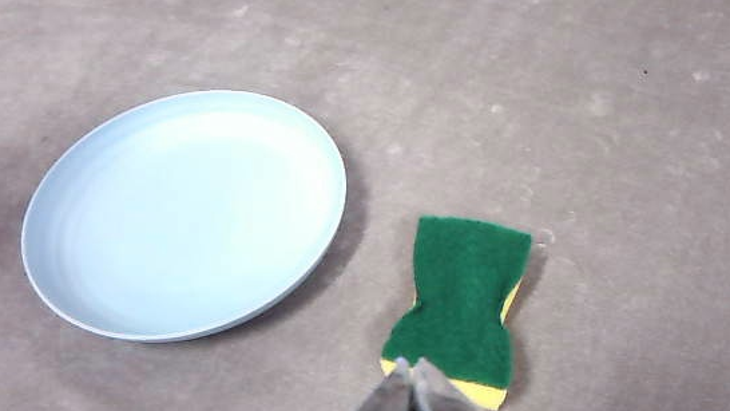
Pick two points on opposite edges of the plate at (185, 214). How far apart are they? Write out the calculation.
Physical size ≈ 19.6 cm
Opposite edges: (23, 264), (345, 169)
Apparent size = √((345 − 23)² + (264 − 169)²) = 336 px
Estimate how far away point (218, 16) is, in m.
0.536
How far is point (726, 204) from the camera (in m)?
0.397
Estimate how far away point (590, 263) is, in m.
0.377
